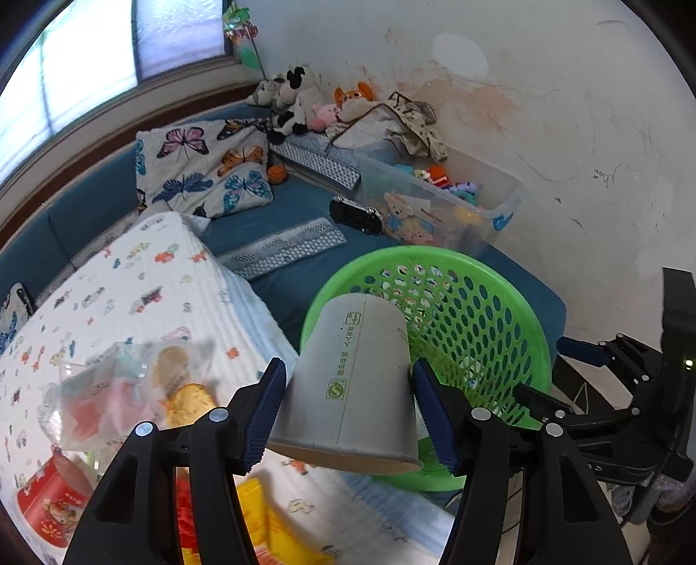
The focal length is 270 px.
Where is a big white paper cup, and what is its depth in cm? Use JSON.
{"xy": [346, 414], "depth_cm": 8.9}
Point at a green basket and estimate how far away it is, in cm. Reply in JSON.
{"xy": [479, 334], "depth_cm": 34.6}
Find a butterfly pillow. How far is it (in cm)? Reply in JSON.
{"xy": [206, 169], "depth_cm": 85.5}
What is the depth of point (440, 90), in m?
0.625
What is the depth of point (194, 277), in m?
0.299
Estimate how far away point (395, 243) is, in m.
0.779
